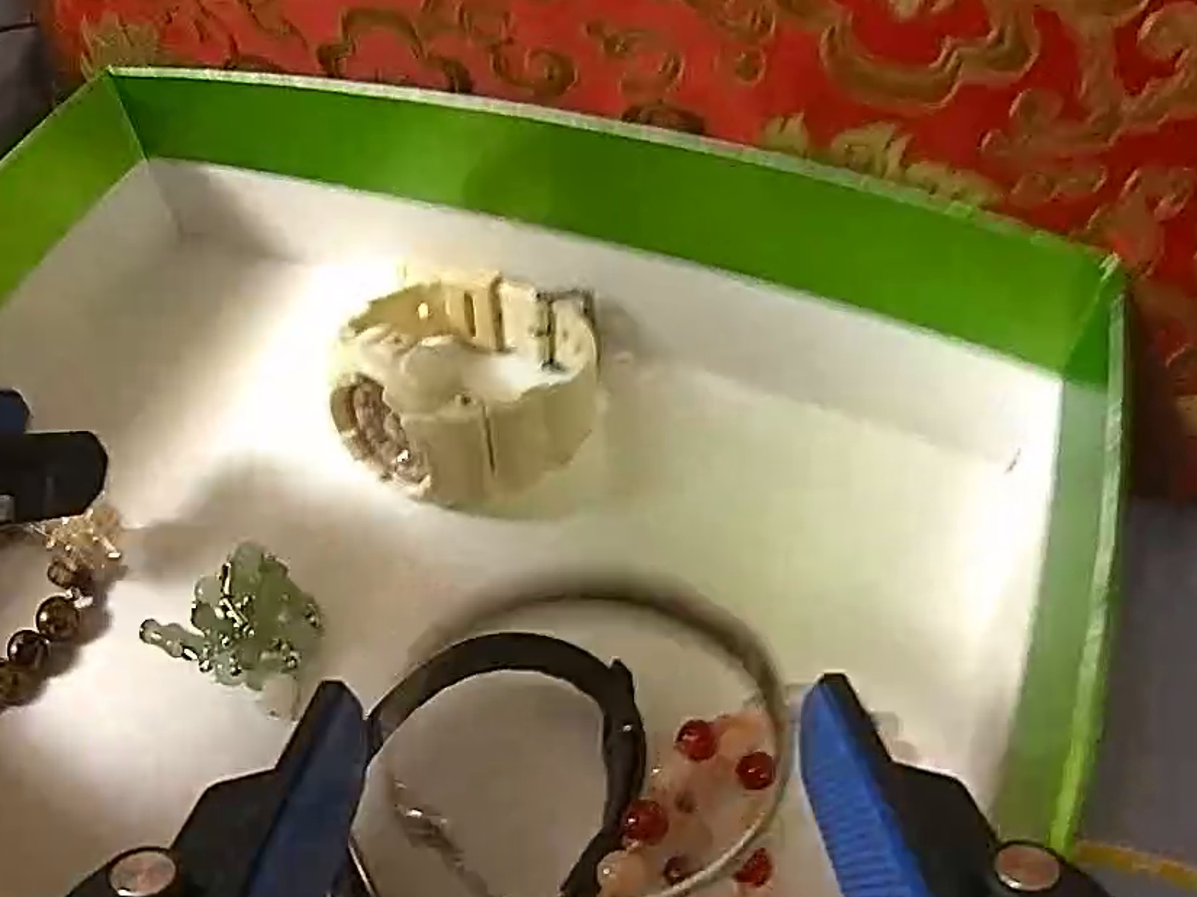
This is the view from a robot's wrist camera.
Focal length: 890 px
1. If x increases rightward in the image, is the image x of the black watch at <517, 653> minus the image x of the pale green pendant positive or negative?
positive
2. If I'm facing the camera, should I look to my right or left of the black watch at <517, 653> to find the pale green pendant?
right
